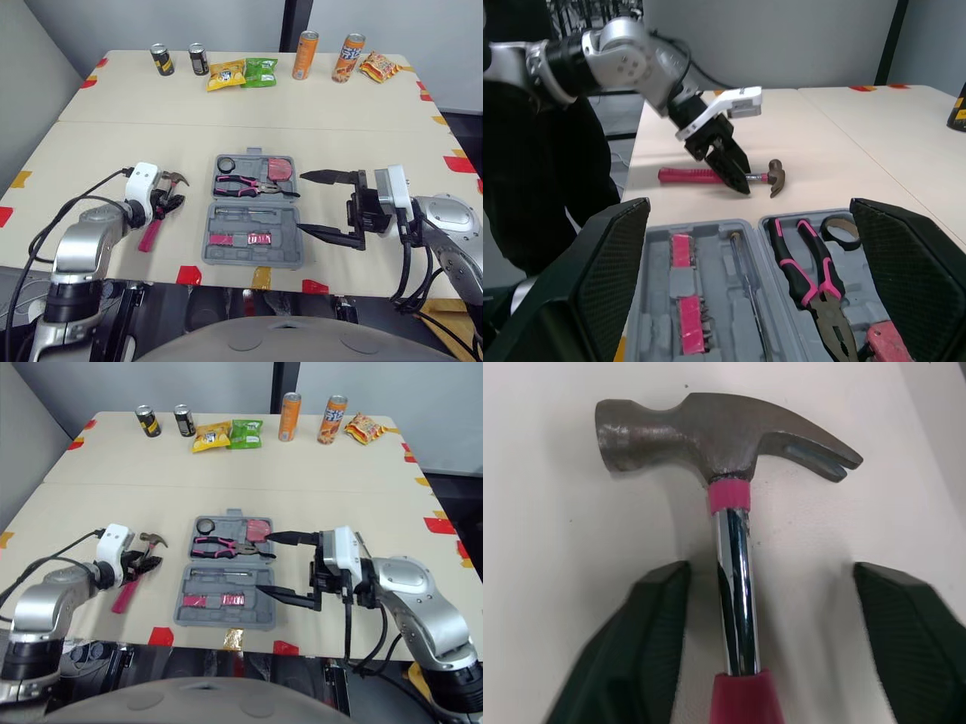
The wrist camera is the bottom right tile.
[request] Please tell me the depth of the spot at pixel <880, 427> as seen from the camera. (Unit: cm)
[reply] 11.5
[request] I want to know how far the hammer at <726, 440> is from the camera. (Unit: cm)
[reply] 9.5
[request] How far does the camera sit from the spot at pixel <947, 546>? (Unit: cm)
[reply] 10.9
